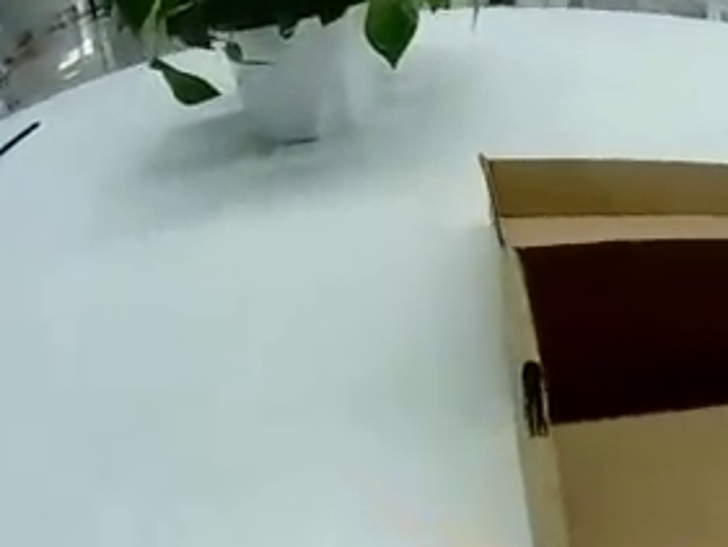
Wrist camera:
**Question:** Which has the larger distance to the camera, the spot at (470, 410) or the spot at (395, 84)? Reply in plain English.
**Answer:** In this photo, of the spot at (470, 410) and the spot at (395, 84), the more distant one is the spot at (395, 84).

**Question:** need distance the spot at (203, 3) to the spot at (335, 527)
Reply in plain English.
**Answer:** Going straight from the spot at (203, 3) to the spot at (335, 527) covers 41.3 cm.

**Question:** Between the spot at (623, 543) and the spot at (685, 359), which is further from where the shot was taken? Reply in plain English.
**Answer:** For the spot at (685, 359) versus the spot at (623, 543), the deeper object is the spot at (685, 359).

